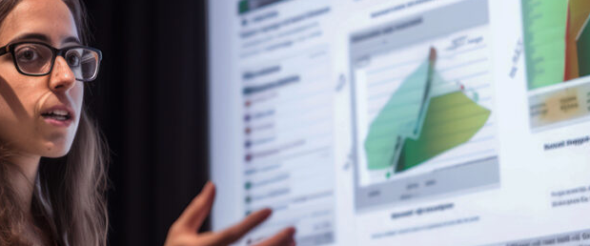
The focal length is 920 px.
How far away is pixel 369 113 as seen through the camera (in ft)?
7.98

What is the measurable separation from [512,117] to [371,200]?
1.43 ft

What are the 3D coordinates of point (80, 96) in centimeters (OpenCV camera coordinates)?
(-36, -4, 155)

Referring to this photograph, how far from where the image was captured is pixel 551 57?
6.87ft

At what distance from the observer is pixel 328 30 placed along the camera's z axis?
258 cm

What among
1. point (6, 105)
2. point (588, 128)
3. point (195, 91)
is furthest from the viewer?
point (195, 91)

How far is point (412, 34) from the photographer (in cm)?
240

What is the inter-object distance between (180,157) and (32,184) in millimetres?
1581

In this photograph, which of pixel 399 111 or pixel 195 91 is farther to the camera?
pixel 195 91

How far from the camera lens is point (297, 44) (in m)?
2.64

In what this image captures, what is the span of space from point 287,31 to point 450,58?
1.88ft

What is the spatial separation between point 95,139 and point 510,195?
0.95 meters

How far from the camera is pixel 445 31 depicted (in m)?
2.33

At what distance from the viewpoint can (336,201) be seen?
2.44m

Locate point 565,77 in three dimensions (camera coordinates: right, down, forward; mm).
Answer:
(605, -101, 2063)

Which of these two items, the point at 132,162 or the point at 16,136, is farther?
the point at 132,162

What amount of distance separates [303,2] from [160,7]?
0.84 meters

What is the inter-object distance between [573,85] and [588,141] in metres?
0.13

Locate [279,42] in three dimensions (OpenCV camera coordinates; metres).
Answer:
(-0.05, -0.24, 2.70)

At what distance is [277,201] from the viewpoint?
2.59m

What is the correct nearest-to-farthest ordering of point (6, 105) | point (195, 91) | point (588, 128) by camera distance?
point (6, 105)
point (588, 128)
point (195, 91)

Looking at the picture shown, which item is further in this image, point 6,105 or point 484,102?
point 484,102

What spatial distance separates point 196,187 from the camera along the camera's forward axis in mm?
3056
